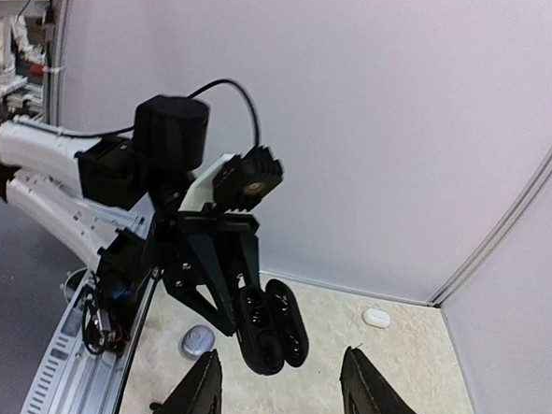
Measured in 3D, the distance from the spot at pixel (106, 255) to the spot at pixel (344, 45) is 0.467 metres.
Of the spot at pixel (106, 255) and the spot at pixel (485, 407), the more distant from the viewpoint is the spot at pixel (485, 407).
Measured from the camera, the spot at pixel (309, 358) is 0.537 metres away.
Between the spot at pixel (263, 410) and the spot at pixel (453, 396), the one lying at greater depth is the spot at pixel (453, 396).
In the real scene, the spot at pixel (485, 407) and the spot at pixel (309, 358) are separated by 0.445 metres, point to point.
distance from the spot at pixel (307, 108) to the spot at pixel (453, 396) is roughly 0.672 metres
